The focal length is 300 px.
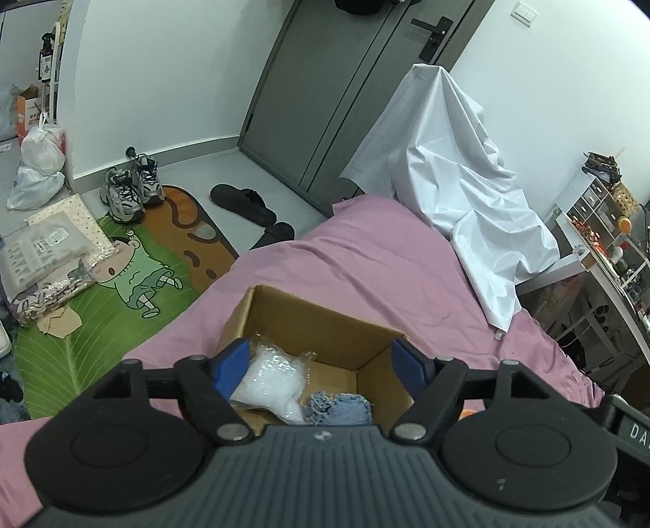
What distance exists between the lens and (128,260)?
75.8cm

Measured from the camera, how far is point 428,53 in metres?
0.825

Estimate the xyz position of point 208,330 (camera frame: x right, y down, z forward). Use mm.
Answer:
(-113, 58, 283)

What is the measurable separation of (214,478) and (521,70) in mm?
1183

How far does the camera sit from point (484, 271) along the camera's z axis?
63.8cm

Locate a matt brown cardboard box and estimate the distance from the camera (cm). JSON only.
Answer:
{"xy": [308, 324], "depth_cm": 26.7}

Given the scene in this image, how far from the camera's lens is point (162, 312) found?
2.344ft

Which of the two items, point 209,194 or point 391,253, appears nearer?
point 391,253

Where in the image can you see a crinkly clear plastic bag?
(270, 380)

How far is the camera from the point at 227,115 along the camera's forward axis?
1232 millimetres

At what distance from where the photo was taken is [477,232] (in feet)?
2.202

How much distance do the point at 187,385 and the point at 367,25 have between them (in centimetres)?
128.2

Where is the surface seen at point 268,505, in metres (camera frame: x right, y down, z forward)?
(-0.009, 0.039, 0.039)

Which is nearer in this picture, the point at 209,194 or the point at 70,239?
the point at 70,239

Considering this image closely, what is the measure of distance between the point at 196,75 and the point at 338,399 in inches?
47.47

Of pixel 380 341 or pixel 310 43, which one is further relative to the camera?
pixel 310 43

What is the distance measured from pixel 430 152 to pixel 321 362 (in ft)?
1.793

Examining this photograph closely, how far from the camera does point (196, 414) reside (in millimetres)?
65

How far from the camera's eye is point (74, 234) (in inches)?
25.91
